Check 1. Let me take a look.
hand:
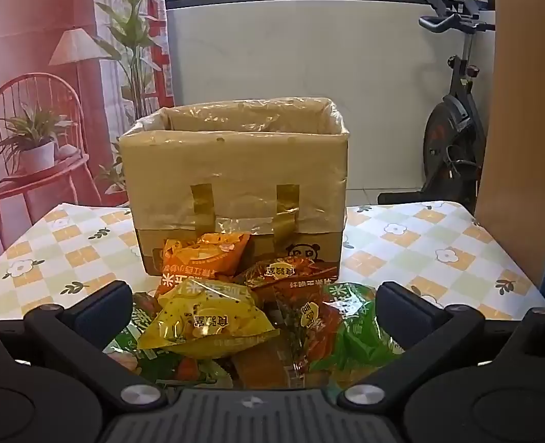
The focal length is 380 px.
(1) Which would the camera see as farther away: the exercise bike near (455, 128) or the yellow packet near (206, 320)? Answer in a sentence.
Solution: It's the exercise bike.
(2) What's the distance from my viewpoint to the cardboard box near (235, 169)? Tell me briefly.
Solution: Roughly 474 millimetres from the viewpoint.
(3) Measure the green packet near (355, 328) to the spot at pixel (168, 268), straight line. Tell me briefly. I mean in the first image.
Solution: Roughly 247 millimetres.
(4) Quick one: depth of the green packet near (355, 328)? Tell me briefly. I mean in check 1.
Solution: Looks like 341 millimetres.
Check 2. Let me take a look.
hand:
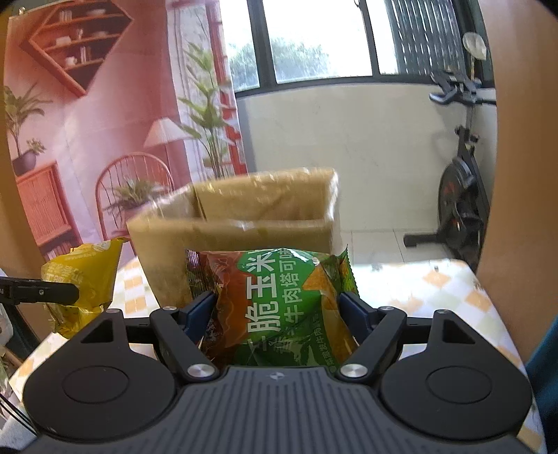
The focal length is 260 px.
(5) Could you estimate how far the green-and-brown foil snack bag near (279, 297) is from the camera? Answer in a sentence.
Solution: It's about 116 millimetres away.
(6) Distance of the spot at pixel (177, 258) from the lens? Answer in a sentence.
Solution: It's about 340 millimetres away.
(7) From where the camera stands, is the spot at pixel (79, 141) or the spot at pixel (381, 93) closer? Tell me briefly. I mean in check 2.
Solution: Looks like the spot at pixel (79, 141).
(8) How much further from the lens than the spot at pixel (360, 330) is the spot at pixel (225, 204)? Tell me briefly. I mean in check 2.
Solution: Approximately 407 millimetres.
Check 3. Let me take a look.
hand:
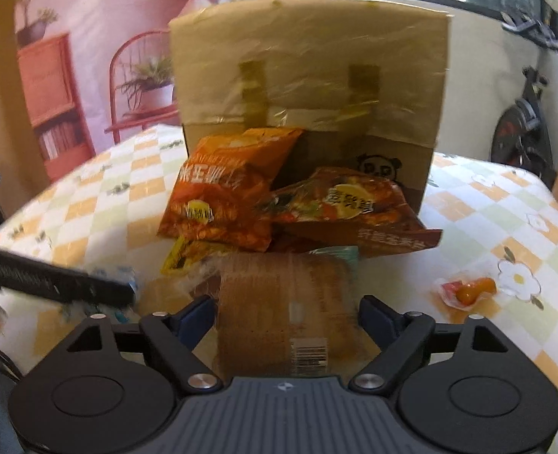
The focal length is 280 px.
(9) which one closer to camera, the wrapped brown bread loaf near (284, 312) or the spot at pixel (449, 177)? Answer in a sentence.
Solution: The wrapped brown bread loaf near (284, 312) is closer to the camera.
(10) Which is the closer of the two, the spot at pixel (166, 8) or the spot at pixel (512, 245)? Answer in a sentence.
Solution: The spot at pixel (512, 245) is closer.
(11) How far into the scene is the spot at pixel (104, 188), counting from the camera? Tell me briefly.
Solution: Looks like 390 millimetres.
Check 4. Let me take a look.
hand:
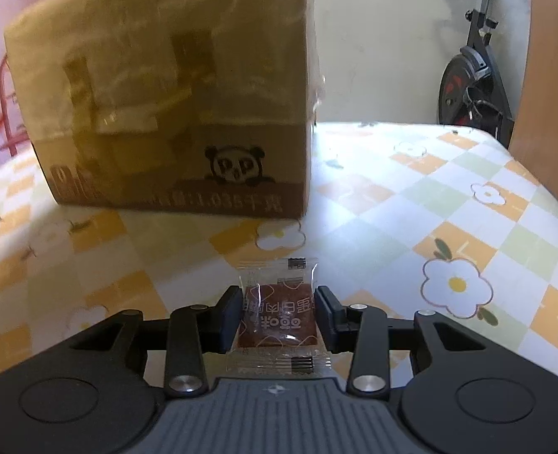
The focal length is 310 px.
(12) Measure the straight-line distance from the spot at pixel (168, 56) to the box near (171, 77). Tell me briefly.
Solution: Approximately 16 millimetres.
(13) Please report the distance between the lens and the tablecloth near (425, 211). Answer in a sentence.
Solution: The camera is 258 millimetres from the tablecloth near (425, 211).
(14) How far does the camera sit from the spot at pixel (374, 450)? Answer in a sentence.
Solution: Its depth is about 39 millimetres.
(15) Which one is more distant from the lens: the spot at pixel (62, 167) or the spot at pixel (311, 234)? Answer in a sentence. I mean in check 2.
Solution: It would be the spot at pixel (62, 167).
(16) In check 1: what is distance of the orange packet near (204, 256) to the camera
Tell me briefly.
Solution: Looks like 474 millimetres.
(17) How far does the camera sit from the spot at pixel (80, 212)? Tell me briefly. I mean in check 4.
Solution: 290 millimetres.
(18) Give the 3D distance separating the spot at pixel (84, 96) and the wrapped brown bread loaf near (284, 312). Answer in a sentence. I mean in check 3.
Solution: That's roughly 1099 millimetres.
